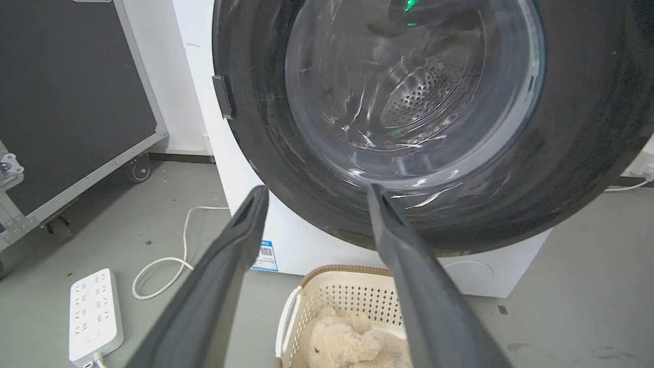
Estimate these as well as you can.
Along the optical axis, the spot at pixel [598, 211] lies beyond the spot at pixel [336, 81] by 15.8 inches.
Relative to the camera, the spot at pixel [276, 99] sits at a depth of 14.7 inches.
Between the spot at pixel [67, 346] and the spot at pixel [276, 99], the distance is 28.3 inches.
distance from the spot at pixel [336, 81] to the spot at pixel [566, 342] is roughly 27.2 inches
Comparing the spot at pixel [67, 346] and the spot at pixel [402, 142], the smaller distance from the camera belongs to the spot at pixel [402, 142].
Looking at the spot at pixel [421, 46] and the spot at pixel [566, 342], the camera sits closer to the spot at pixel [421, 46].
